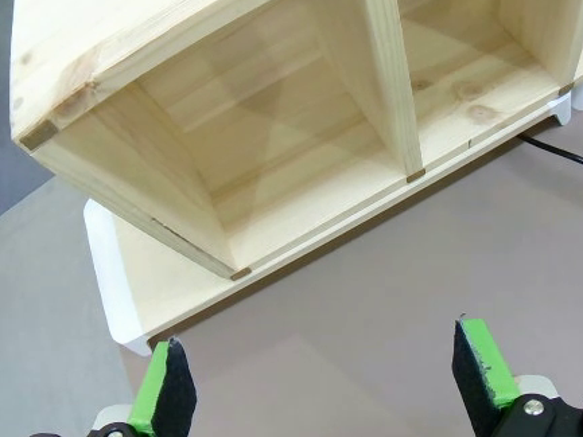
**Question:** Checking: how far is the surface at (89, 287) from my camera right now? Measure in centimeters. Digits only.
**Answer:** 136.4

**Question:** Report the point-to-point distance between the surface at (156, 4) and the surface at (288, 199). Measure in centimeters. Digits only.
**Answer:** 26.7

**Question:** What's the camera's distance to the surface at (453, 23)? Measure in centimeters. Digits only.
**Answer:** 48.7

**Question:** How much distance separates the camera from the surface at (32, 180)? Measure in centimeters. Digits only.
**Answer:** 159.9

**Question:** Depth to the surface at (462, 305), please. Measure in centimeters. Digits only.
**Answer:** 45.2

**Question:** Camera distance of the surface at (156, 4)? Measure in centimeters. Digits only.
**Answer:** 23.3

